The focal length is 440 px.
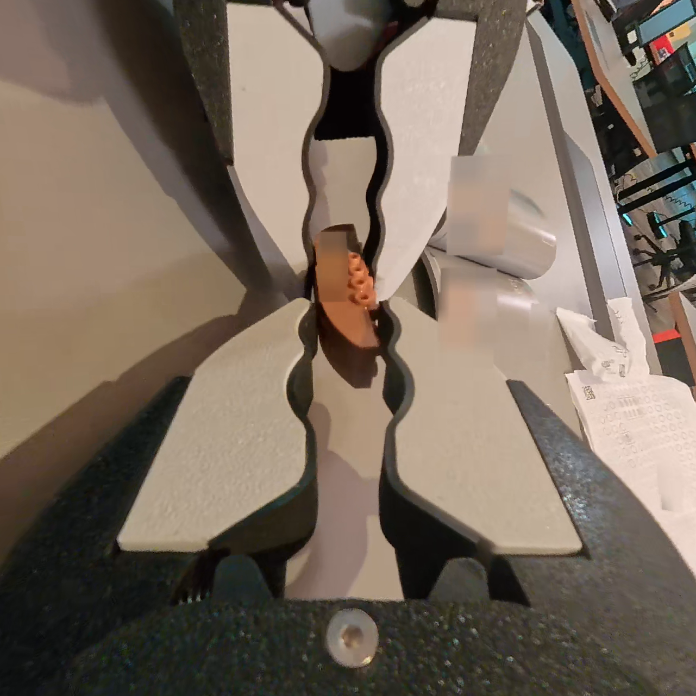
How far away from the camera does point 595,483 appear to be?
0.074m

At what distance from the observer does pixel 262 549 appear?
7.0cm

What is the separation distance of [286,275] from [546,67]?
0.653 metres

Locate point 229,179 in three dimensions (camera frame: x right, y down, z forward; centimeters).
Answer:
(-4.9, -7.0, 17.8)

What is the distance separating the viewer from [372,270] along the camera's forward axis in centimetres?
14.6

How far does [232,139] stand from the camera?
0.417ft

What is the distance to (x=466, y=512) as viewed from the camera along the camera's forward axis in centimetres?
6.8

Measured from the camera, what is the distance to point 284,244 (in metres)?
0.142

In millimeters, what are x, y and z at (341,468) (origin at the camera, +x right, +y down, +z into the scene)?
(-3, 47, 175)

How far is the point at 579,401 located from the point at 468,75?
0.280 m

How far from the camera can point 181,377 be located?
9.4cm

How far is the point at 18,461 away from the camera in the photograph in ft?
0.361

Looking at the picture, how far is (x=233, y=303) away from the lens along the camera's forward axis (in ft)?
0.536

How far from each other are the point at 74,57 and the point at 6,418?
0.123 m

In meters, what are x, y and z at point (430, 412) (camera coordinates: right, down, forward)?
(0.016, 0.012, 0.087)

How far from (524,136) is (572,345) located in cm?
23.5

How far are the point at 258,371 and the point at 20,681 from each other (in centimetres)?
5.9
